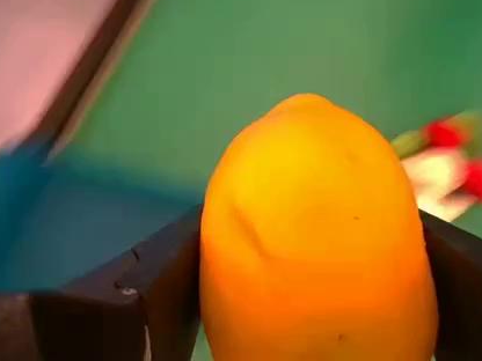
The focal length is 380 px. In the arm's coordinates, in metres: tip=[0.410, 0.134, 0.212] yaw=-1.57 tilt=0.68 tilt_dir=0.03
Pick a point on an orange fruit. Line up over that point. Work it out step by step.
Orange fruit: pixel (318, 287)
Where the gripper would land: (307, 221)
Error right in the picture ~ -0.001 m
Error up in the picture ~ -0.018 m
Picture right, in the arm's axes = (cos(yaw), sin(yaw)) = (cos(-1.57), sin(-1.57)) = (0.001, -1.000)
Picture up, in the arm's axes = (-sin(yaw), cos(yaw)) = (1.000, 0.001)
Move = error right * picture right + error up * picture up = -0.001 * (0.001, -1.000) + (-0.018) * (1.000, 0.001) = (-0.018, 0.001) m
New position = tip + move = (0.410, 0.134) + (-0.018, 0.001) = (0.392, 0.135) m
Distance to move = sqrt((-0.018)**2 + 0.001**2) = 0.018 m
Lined up to begin with (within 0.02 m)? 0.018 < 0.02, so yes
